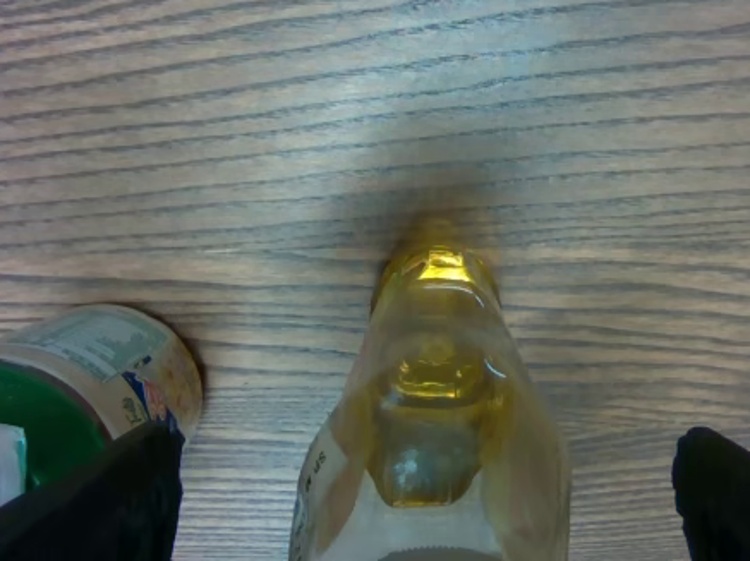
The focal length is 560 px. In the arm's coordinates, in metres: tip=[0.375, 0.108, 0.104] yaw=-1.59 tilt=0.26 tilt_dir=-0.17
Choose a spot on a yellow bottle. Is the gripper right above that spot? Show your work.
Yellow bottle: pixel (438, 407)
Where the gripper would land: (430, 294)
Gap right in the image ~ -0.001 m
Gap up in the image ~ 0.014 m (measured in the arm's xy plane; from this camera angle, the point appears below the landing spot)
Image right, in the arm's axes = (cos(yaw), sin(yaw)) = (cos(-1.59), sin(-1.59)) = (-0.019, -1.000)
Image up, in the arm's axes = (-sin(yaw), cos(yaw)) = (1.000, -0.019)
Move = gap right * image right + gap up * image up = -0.001 * (-0.019, -1.000) + 0.014 * (1.000, -0.019) = (0.014, 0.001) m
Goal = tip + move = (0.375, 0.108) + (0.014, 0.001) = (0.389, 0.109) m
Length of the move = sqrt(0.014**2 + 0.001**2) = 0.014 m
Lined up (within 0.02 m)? 0.014 < 0.02, so yes
